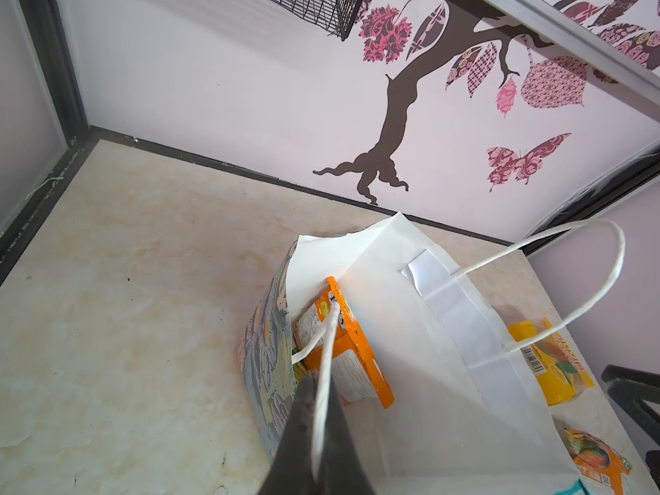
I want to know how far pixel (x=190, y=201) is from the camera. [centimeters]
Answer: About 48 centimeters.
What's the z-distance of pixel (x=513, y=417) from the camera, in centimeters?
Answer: About 22 centimeters.
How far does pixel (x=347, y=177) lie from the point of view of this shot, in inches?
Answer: About 26 inches.
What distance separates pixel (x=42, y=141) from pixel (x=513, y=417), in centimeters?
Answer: About 70 centimeters.
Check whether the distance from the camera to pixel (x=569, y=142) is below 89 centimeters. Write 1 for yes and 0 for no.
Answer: 1
